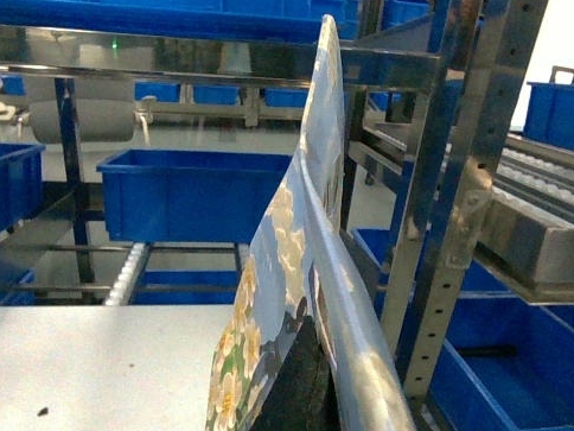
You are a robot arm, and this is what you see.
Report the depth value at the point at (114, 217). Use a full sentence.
From the viewpoint of this photo, the point at (114, 217) is 104.1 centimeters away.
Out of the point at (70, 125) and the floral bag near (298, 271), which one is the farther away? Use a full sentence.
Comparing the floral bag near (298, 271) and the point at (70, 125), the more distant object is the point at (70, 125).
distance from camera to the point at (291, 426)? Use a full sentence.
From the viewpoint of this photo, the point at (291, 426) is 6.7 centimeters away.
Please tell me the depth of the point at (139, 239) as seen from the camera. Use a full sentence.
In this image, the depth of the point at (139, 239) is roughly 106.2 centimeters.
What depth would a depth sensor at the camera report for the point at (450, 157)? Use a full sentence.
In camera coordinates, the point at (450, 157) has a depth of 64.6 centimeters.
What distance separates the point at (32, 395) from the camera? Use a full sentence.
Relative to the camera, the point at (32, 395) sits at a depth of 49.6 centimeters.
